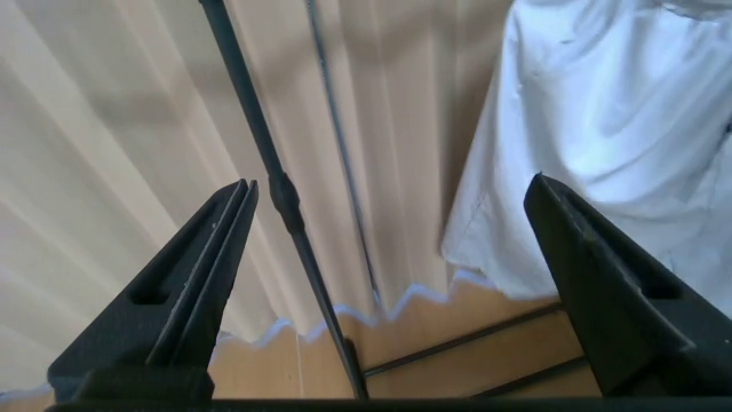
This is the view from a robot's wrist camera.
Give the range difference of the spot at pixel <411, 329> relative to the spot at pixel <563, 117>. Answer in a sentence.
Answer: The spot at pixel <411, 329> sits 26.8 inches further back.
Give the range difference of the spot at pixel <235, 326> relative to the spot at pixel <619, 78>. Answer in a sentence.
Answer: The spot at pixel <235, 326> sits 27.8 inches further back.
Give the range difference of the spot at pixel <295, 333> relative to the spot at pixel <480, 107>. Answer in a sentence.
Answer: The spot at pixel <295, 333> sits 17.6 inches further back.
Give me the depth of the spot at pixel <402, 339>. Answer in a sentence.
Answer: That's 45.1 inches.
what's the real distance the spot at pixel <480, 107> to the spot at pixel <295, 333>
Tell me briefly.
Answer: ~34.9 inches
